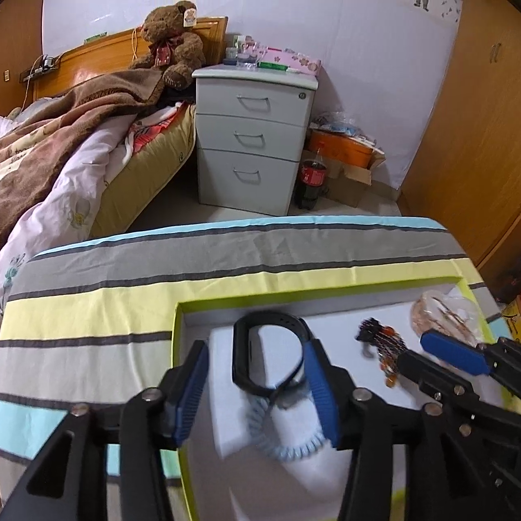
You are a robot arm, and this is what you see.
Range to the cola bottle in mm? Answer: 953
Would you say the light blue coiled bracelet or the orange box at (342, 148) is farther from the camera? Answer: orange box
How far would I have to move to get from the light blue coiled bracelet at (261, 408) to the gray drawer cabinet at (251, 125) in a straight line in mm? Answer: 844
